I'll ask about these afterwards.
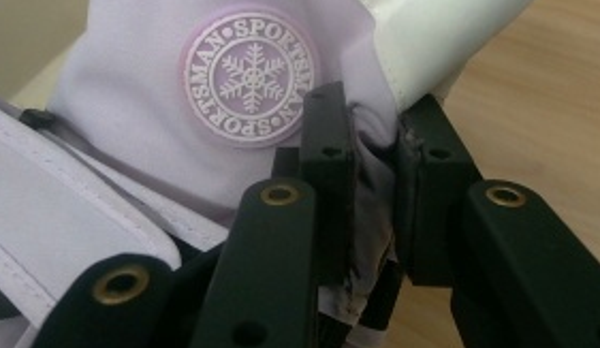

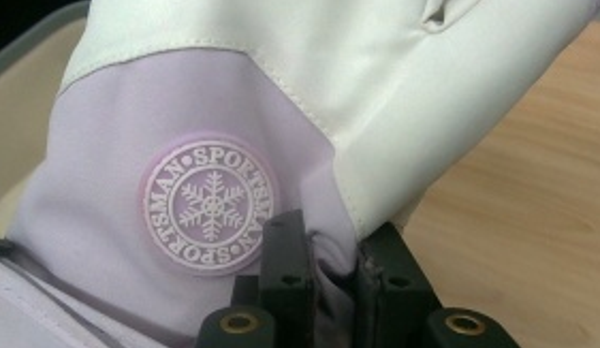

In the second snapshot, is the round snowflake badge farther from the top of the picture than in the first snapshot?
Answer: yes
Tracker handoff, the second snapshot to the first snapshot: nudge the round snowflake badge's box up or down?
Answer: up
